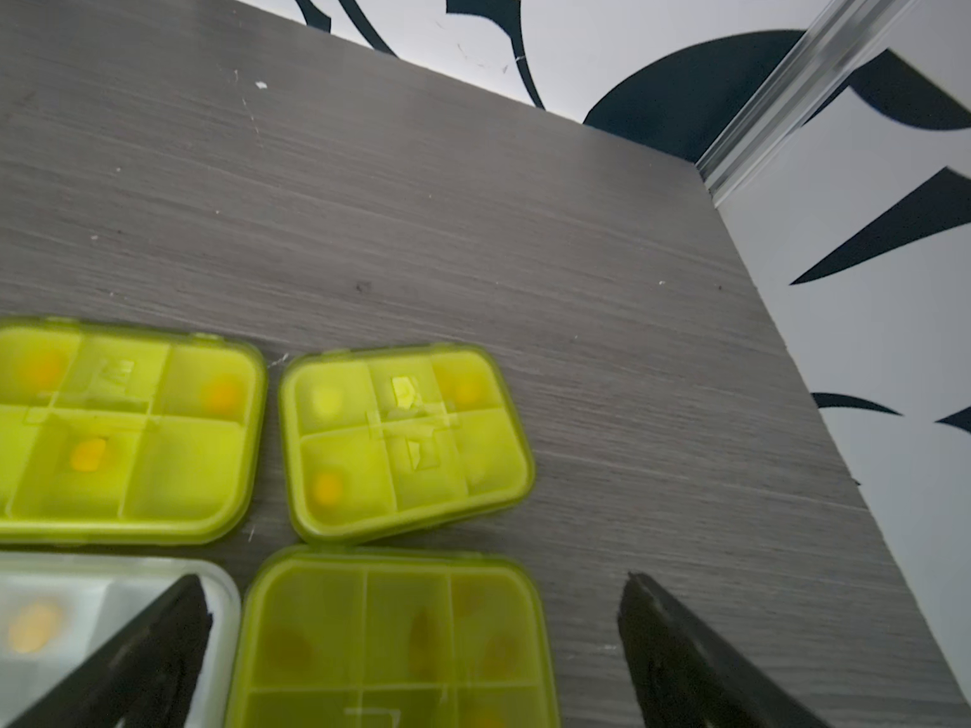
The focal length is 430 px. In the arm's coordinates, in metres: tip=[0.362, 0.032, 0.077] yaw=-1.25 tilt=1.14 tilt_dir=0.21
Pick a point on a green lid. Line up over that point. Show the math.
Green lid: at (383, 639)
Where the gripper would land: (398, 621)
Gap right in the picture ≈ -0.003 m
Gap up in the picture ≈ -0.004 m
Picture right, in the arm's axes = (cos(yaw), sin(yaw)) = (cos(-1.25), sin(-1.25)) = (0.315, -0.949)
Picture up, in the arm's axes = (-sin(yaw), cos(yaw)) = (0.949, 0.315)
Move = gap right × picture right + gap up × picture up = -0.003 × (0.315, -0.949) + (-0.004) × (0.949, 0.315) = (-0.005, 0.002) m
Target = tip + move = (0.362, 0.032) + (-0.005, 0.002) = (0.357, 0.034) m
Distance to move = √((-0.005)² + 0.002²) = 0.005 m
Lined up to begin with (within 0.02 m)? 0.005 < 0.02, so yes
